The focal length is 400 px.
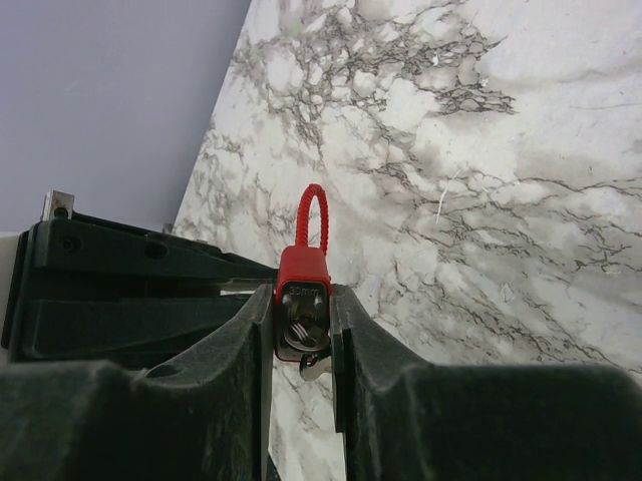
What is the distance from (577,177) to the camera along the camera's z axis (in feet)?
0.72

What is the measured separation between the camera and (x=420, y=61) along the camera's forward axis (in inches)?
12.83

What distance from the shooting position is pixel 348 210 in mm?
366

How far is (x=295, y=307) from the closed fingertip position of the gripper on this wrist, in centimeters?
2.0

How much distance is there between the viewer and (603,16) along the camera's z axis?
0.22 meters

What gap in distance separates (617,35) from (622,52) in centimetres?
1.1

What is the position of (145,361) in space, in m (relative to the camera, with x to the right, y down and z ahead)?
(-0.079, 0.053, 0.175)

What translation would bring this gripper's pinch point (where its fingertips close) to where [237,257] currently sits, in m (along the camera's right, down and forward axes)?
(-0.043, -0.010, 0.083)

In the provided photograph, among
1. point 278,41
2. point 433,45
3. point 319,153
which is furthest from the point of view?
point 278,41

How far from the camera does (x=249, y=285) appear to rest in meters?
0.19

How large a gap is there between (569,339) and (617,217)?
0.07 meters

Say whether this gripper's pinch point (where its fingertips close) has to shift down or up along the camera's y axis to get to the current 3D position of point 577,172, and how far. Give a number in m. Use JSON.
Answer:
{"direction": "up", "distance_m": 0.057}

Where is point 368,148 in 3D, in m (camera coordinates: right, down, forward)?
(0.041, -0.085, 0.358)

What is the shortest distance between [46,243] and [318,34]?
0.40 meters

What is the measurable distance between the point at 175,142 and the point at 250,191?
0.934 feet

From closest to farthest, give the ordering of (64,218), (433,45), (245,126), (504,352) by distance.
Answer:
1. (64,218)
2. (504,352)
3. (433,45)
4. (245,126)

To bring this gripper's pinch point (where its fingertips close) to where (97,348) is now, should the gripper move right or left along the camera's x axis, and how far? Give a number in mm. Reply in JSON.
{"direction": "left", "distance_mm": 84}

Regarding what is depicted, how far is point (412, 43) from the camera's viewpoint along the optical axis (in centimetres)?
33.6

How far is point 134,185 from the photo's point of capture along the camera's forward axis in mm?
726

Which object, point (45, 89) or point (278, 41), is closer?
point (278, 41)

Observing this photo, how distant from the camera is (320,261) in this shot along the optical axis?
14.6 cm

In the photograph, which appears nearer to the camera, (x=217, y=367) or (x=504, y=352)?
(x=217, y=367)

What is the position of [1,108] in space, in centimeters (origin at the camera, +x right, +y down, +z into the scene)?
(-47.6, -19.8, 57.9)

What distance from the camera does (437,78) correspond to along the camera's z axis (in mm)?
308

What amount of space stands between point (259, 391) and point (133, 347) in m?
0.10

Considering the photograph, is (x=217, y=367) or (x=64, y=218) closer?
(x=217, y=367)

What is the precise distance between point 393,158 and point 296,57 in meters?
0.24
